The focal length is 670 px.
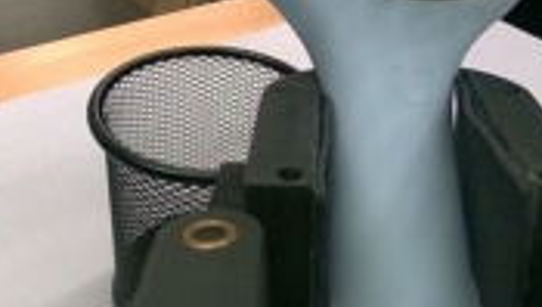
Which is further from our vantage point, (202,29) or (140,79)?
(202,29)

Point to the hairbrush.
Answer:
[394, 231]

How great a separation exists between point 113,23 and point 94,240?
1574 mm

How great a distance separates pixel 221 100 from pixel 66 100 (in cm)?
16.8

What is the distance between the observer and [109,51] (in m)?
0.519

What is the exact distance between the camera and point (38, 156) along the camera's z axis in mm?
385

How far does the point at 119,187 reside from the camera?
24.7 centimetres

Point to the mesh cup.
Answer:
(168,131)

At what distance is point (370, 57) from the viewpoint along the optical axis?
0.084 metres

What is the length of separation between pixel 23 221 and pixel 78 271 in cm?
4.6

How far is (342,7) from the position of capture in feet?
0.273

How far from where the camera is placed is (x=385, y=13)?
8.3cm

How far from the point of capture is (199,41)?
1.760ft

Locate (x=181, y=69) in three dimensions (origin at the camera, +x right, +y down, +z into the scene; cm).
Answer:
(-3.8, -3.6, 29.0)

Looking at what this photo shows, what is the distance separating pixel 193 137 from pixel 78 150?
113 millimetres

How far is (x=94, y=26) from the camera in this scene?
180.5 centimetres

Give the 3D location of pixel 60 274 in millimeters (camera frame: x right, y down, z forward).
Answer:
(-94, 53, 316)
